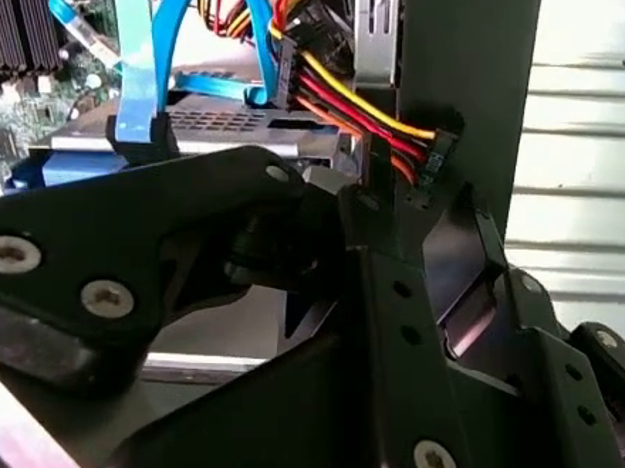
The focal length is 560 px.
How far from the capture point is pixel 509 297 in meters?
0.114

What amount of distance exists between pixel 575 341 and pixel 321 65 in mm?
95

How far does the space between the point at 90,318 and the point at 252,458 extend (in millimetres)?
25

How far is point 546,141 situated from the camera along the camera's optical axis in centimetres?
32.8

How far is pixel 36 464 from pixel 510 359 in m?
0.076

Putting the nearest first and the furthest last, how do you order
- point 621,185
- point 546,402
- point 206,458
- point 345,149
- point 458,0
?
1. point 206,458
2. point 546,402
3. point 458,0
4. point 345,149
5. point 621,185

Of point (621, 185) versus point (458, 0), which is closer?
point (458, 0)

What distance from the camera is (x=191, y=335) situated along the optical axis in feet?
0.775

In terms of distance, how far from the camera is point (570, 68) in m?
0.307

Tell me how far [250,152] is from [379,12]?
0.064 meters

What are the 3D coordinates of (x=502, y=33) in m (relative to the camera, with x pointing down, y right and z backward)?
(-0.053, 0.050, -0.144)

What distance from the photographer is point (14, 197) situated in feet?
0.259

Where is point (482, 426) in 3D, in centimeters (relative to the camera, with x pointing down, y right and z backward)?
(2.9, 2.5, -8.1)

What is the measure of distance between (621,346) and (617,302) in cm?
30.0

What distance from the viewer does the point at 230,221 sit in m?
0.100

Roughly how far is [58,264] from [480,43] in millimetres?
120

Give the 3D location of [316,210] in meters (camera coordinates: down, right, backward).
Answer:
(-0.005, 0.001, -0.115)

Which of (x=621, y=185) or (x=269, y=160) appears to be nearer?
(x=269, y=160)

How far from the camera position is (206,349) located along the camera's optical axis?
22.2 centimetres

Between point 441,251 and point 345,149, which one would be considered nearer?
point 441,251

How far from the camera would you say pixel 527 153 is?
1.094 ft

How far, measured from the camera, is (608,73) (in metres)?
0.305

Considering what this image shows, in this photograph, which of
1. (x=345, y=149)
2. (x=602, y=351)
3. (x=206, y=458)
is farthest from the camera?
(x=345, y=149)
